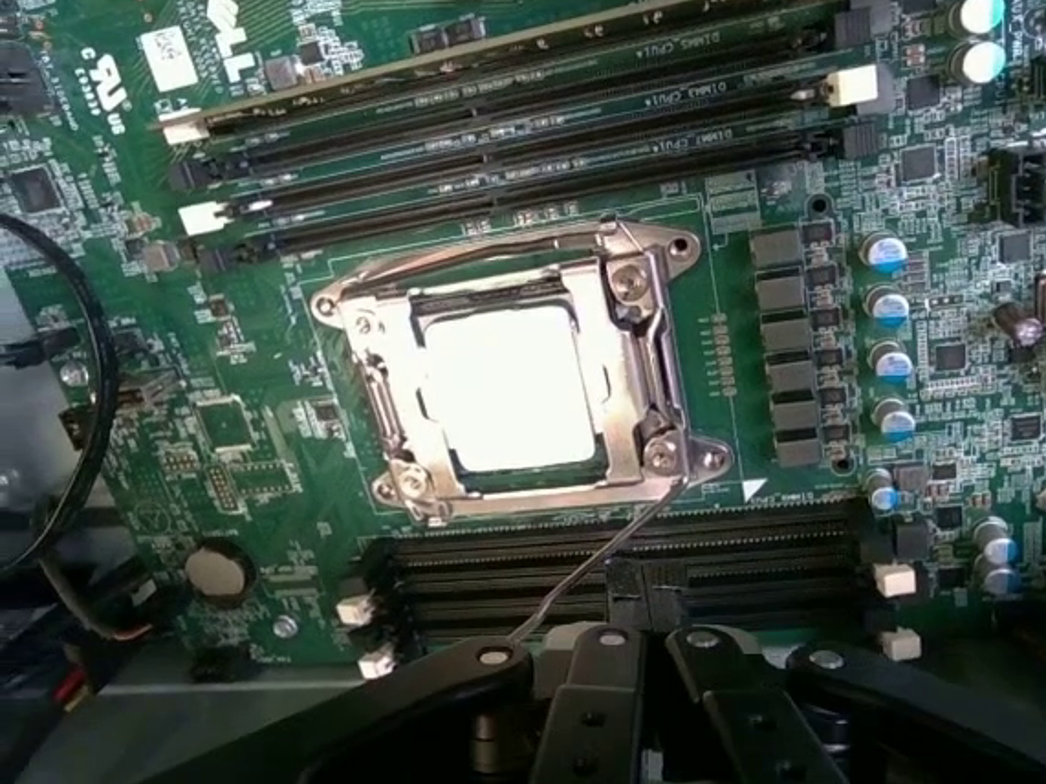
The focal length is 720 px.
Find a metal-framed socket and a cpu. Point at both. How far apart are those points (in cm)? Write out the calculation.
Metal-framed socket: pixel (651, 363), depth: about 17.7 cm
Cpu: pixel (508, 389), depth: about 18.5 cm
Difference in the image plane: about 3.6 cm
Depth difference = 18.5 - 17.7 = 0.8 cm
Distance = sqrt(difference in the image plane^2 + depth difference^2) = sqrt(3.6^2 + 0.8^2) = 3.7 cm
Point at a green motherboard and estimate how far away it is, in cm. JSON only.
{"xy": [240, 418], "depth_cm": 21.2}
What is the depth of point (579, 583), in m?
0.21
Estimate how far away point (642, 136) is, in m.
0.16
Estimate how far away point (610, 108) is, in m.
0.16
